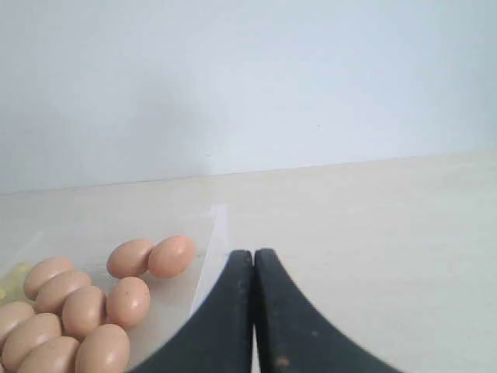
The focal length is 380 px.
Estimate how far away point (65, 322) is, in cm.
36.6
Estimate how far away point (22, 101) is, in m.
0.66
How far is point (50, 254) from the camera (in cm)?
53.2
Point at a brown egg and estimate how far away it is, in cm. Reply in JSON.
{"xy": [128, 299], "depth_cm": 36.5}
